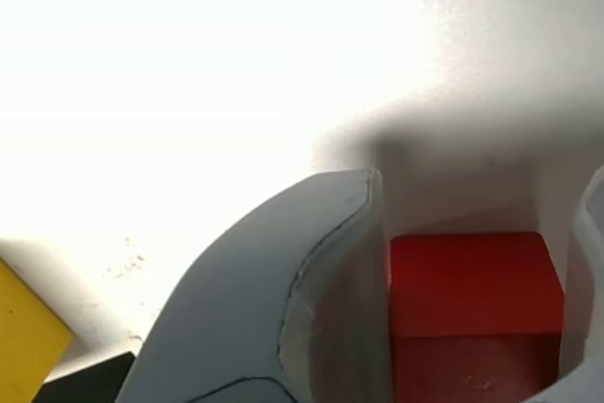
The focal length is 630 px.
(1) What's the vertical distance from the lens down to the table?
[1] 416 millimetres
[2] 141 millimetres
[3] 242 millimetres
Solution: 2
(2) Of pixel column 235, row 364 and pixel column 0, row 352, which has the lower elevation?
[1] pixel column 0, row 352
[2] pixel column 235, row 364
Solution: 1
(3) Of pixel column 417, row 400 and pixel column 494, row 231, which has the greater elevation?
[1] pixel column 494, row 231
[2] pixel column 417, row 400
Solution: 2
